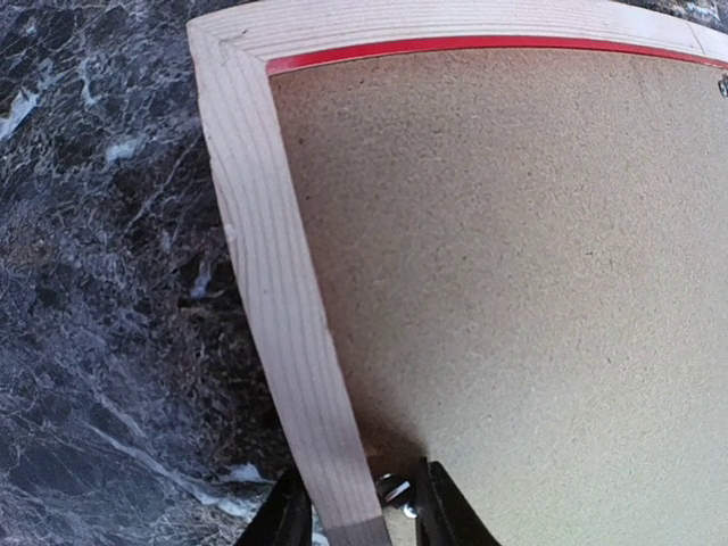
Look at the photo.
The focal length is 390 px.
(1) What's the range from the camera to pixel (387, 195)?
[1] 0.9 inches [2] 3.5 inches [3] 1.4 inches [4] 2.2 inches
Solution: 2
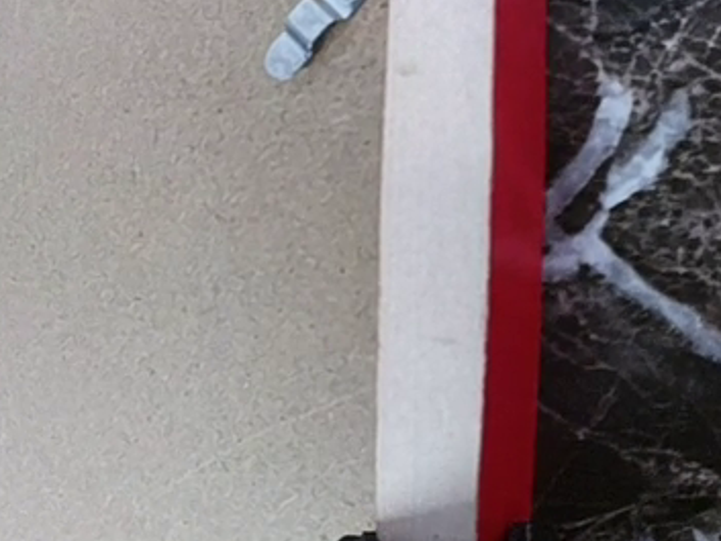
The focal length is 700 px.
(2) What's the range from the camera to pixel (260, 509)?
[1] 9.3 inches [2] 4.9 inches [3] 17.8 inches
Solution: 2
